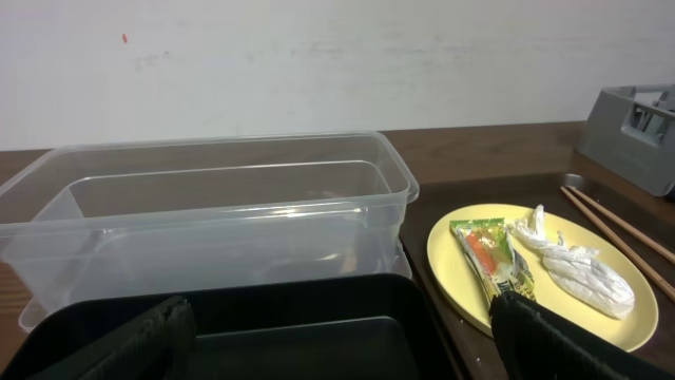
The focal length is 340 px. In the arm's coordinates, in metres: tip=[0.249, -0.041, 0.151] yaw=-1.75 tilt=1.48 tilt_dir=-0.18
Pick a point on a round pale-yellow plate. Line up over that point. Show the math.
Round pale-yellow plate: pixel (627, 333)
Spot straight below the gripper: below the image
Error right in the image ≈ 0.228 m
Error up in the image ≈ 0.105 m
Image right, in the arm's axes = (cos(yaw), sin(yaw)) = (cos(-1.75), sin(-1.75)) = (-0.178, -0.984)
Image up, in the arm's axes = (-sin(yaw), cos(yaw)) = (0.984, -0.178)
Move = error right × image right + error up × image up = 0.228 × (-0.178, -0.984) + 0.105 × (0.984, -0.178) = (0.063, -0.243) m
New position = tip + move = (0.249, -0.041) + (0.063, -0.243) = (0.312, -0.284) m
Length of the move = √(0.063² + (-0.243)²) = 0.251 m
Lined up before moving (within 0.02 m)? 0.251 ≥ 0.02, so no
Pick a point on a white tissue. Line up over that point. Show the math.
White tissue: pixel (586, 279)
Spot straight below the gripper: below the image
Error right in the image ≈ 0.214 m
Error up in the image ≈ 0.144 m
Image right, in the arm's axes = (cos(yaw), sin(yaw)) = (cos(-1.75), sin(-1.75)) = (-0.178, -0.984)
Image up, in the arm's axes = (-sin(yaw), cos(yaw)) = (0.984, -0.178)
Move = error right × image right + error up × image up = 0.214 × (-0.178, -0.984) + 0.144 × (0.984, -0.178) = (0.104, -0.236) m
New position = tip + move = (0.249, -0.041) + (0.104, -0.236) = (0.353, -0.277) m
Length of the move = √(0.104² + (-0.236)²) = 0.258 m
Lined up before moving (within 0.02 m)? 0.258 ≥ 0.02, so no
